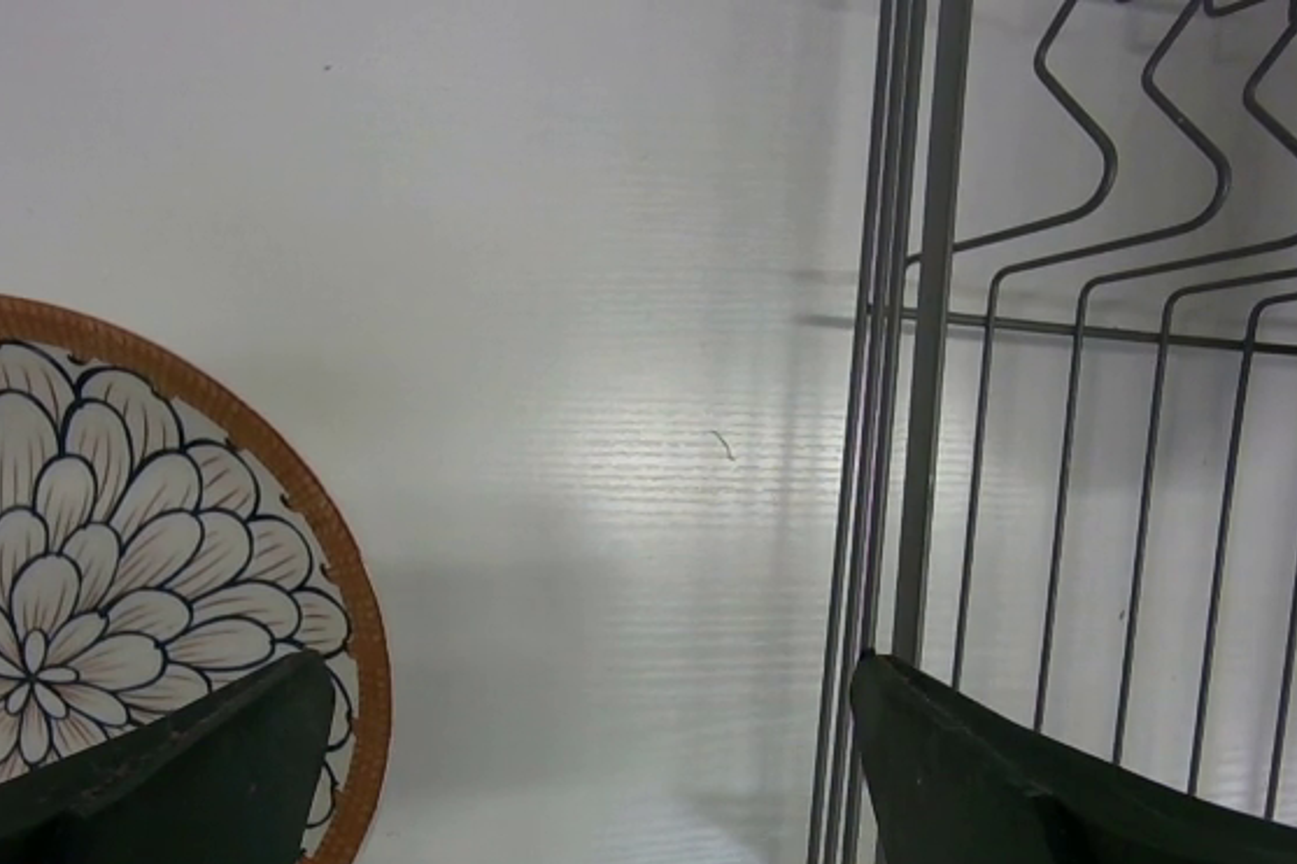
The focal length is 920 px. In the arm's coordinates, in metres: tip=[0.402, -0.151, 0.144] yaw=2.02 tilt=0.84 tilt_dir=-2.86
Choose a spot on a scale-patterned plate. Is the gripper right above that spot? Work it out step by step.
Scale-patterned plate: at (103, 541)
Spot straight below the gripper: (527, 598)
Error right in the picture ≈ -0.116 m
Error up in the picture ≈ 0.019 m
Picture right, in the arm's axes = (cos(yaw), sin(yaw)) = (cos(2.02), sin(2.02)) = (-0.434, 0.901)
Picture up, in the arm's axes = (-sin(yaw), cos(yaw)) = (-0.901, -0.434)
Move = error right · picture right + error up · picture up = -0.116 · (-0.434, 0.901) + 0.019 · (-0.901, -0.434) = (0.033, -0.113) m
New position = tip + move = (0.402, -0.151) + (0.033, -0.113) = (0.435, -0.264) m
Distance to move = √(0.033² + (-0.113)²) = 0.118 m
Lined up (within 0.02 m)? 0.118 ≥ 0.02, so no
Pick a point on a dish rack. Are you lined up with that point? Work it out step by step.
Dish rack: at (1102, 511)
Spot straight below the gripper: (527, 598)
Error right in the picture ≈ 0.194 m
Error up in the picture ≈ 0.025 m
Picture right, in the arm's axes = (cos(yaw), sin(yaw)) = (cos(2.02), sin(2.02)) = (-0.434, 0.901)
Picture up, in the arm's axes = (-sin(yaw), cos(yaw)) = (-0.901, -0.434)
Move = error right · picture right + error up · picture up = 0.194 · (-0.434, 0.901) + 0.025 · (-0.901, -0.434) = (-0.107, 0.164) m
New position = tip + move = (0.402, -0.151) + (-0.107, 0.164) = (0.295, 0.013) m
Distance to move = √((-0.107)² + 0.164²) = 0.196 m
Lined up (within 0.02 m)? 0.196 ≥ 0.02, so no
